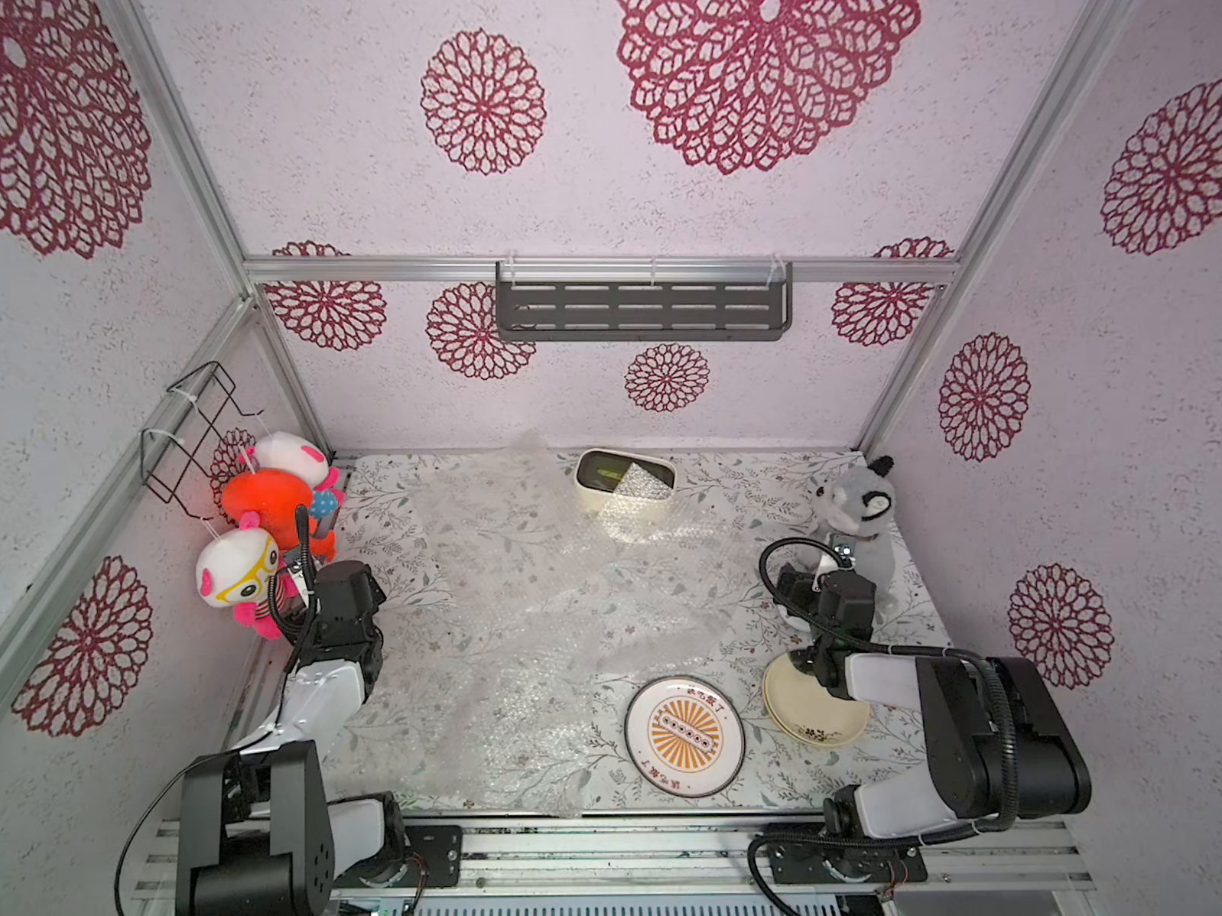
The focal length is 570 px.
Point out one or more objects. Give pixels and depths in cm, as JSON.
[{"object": "white pink plush top", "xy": [282, 450], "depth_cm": 95.9}, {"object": "grey raccoon plush toy", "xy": [854, 510], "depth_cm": 89.5}]
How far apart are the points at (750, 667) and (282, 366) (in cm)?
100.1
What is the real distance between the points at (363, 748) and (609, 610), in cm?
44.2
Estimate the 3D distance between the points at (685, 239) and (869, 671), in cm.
70.2
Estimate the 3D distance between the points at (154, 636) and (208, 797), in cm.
46.1
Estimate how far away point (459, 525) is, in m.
1.11
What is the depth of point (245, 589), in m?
0.82
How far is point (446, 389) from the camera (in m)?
1.15
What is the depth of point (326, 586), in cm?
67.1
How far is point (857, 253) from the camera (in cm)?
94.8
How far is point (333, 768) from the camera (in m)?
0.83
